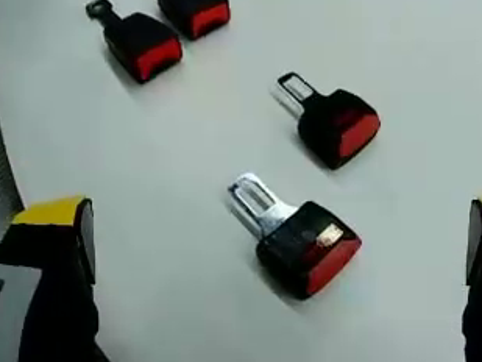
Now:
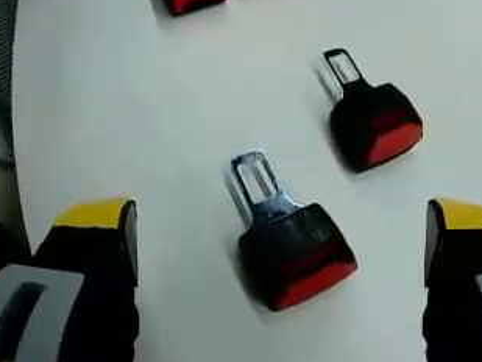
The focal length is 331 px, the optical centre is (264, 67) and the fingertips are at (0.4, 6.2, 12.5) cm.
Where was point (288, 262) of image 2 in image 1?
[303, 256]
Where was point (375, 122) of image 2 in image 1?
[336, 123]
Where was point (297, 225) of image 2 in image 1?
[300, 224]
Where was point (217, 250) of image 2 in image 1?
[238, 262]
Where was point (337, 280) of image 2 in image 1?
[348, 258]
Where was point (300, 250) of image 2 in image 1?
[310, 244]
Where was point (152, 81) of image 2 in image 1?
[138, 142]
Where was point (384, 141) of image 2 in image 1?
[349, 136]
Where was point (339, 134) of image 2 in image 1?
[309, 142]
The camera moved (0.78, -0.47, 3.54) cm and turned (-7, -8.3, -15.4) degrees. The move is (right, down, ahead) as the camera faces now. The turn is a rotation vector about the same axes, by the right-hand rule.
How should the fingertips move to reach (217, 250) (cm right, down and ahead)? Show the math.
Match in image 1: (238, 262)
Lens distortion: too large to triangulate
Depth ~ 16.0 cm
Right of the camera ~ -2.5 cm
Down from the camera ~ 10.0 cm
Offset = (right, down, depth) - fingertips = (-2.5, 10.0, 16.0) - (0.4, 6.2, 12.5) = (-2.9, 3.8, 3.5) cm
Between the fingers? no
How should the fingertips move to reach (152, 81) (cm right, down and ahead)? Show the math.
Match in image 1: (138, 142)
Lens distortion: too large to triangulate
Depth ~ 21.9 cm
Right of the camera ~ -7.7 cm
Down from the camera ~ 1.0 cm
Offset = (right, down, depth) - fingertips = (-7.7, 1.0, 21.9) - (0.4, 6.2, 12.5) = (-8.1, -5.2, 9.4) cm
Between the fingers? no
